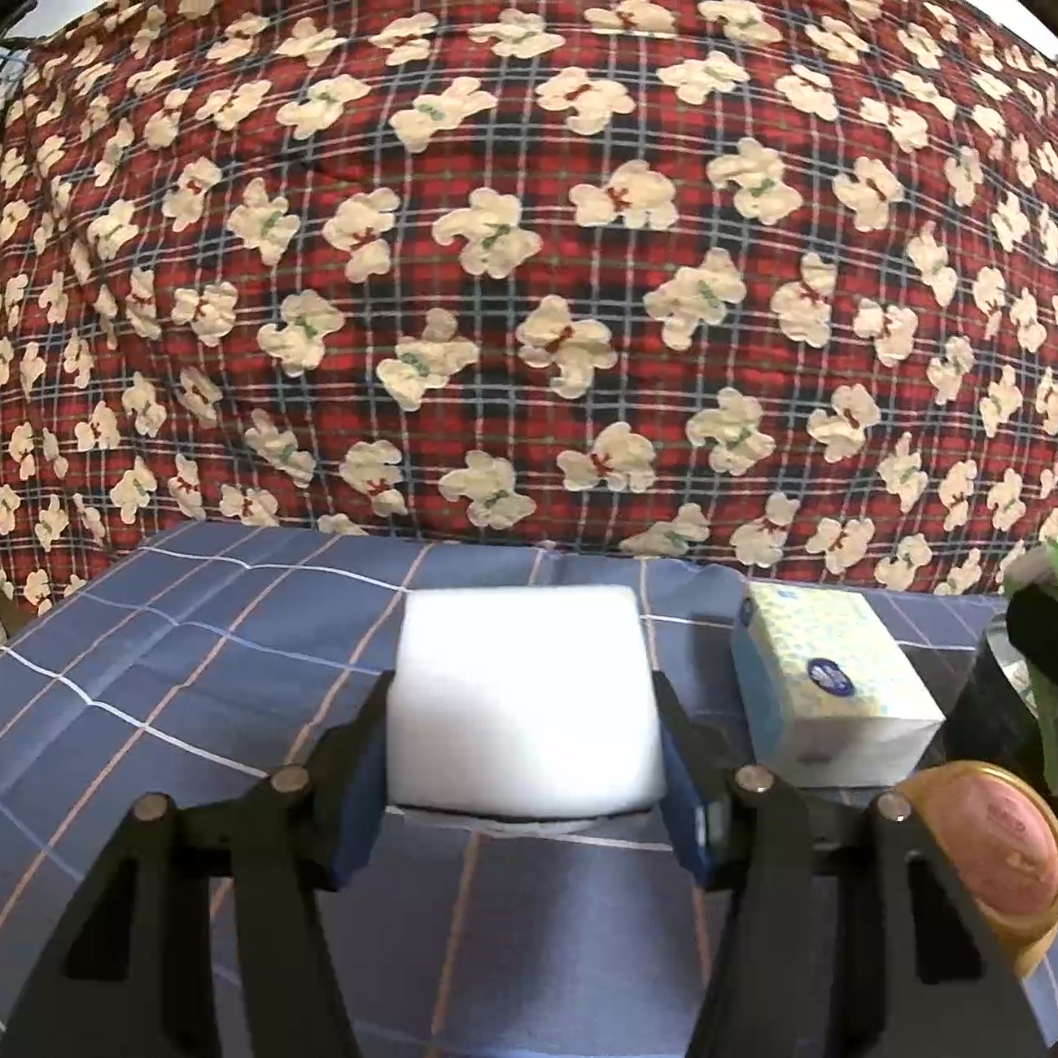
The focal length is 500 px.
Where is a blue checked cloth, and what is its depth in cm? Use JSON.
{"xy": [198, 666], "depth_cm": 24.7}
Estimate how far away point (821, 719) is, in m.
0.179
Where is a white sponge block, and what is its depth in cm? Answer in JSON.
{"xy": [519, 703], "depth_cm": 10.0}
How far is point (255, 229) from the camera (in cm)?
30.1
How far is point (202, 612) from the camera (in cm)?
29.7
